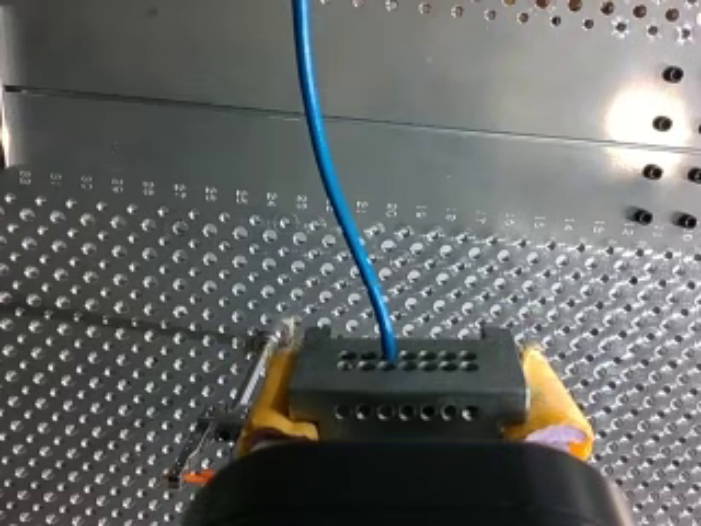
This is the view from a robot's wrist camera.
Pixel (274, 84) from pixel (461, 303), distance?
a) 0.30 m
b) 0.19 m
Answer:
b
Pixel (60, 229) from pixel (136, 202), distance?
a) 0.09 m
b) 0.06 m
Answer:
b
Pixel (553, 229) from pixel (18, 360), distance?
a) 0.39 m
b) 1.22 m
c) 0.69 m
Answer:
a
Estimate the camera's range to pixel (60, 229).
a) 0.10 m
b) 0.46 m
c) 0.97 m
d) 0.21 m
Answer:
b
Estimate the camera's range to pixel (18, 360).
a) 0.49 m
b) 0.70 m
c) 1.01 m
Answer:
a
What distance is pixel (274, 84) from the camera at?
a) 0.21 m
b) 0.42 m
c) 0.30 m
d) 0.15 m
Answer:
b
